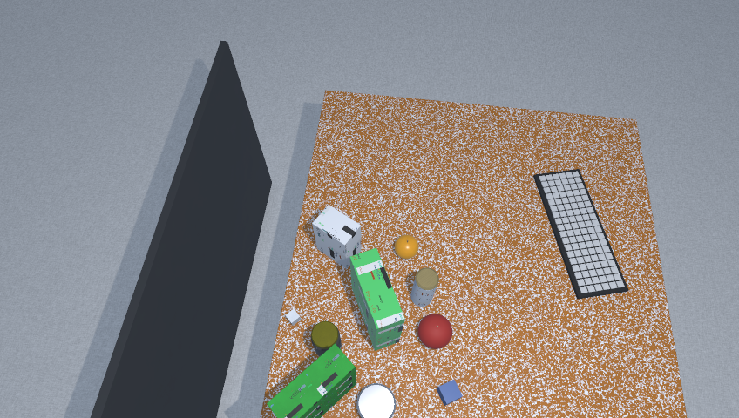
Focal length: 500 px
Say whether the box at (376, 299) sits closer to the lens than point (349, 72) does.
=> yes
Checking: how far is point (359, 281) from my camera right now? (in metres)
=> approx. 1.036 m
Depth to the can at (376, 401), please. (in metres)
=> approx. 1.086 m
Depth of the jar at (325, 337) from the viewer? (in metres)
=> approx. 1.067 m
